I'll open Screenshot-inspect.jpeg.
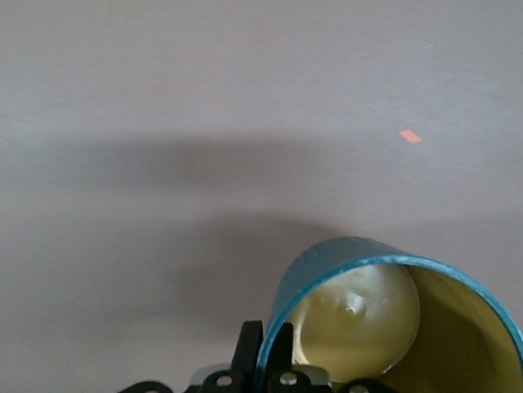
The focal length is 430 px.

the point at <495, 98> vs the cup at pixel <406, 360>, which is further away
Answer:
point at <495, 98>
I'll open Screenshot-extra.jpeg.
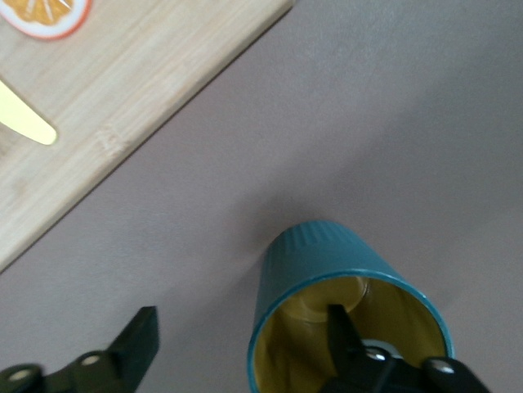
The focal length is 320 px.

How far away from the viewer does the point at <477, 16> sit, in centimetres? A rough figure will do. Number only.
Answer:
19
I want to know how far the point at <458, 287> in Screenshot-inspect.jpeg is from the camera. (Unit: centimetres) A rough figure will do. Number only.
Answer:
15
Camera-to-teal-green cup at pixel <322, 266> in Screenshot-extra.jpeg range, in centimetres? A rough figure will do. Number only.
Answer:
13
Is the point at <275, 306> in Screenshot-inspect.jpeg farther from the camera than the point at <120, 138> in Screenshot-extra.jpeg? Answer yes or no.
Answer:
No.
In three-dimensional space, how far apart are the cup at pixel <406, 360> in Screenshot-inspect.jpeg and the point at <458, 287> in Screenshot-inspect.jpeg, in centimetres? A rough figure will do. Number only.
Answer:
7
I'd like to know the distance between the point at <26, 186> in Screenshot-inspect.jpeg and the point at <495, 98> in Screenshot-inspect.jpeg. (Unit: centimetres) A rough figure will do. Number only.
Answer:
28
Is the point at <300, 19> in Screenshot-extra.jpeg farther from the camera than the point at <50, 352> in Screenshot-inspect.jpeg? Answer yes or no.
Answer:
No.
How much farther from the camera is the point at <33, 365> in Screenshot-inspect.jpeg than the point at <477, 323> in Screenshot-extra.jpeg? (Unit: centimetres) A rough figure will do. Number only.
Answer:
6
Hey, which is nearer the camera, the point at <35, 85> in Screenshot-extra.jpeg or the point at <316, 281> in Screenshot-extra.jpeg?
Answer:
point at <316, 281> in Screenshot-extra.jpeg
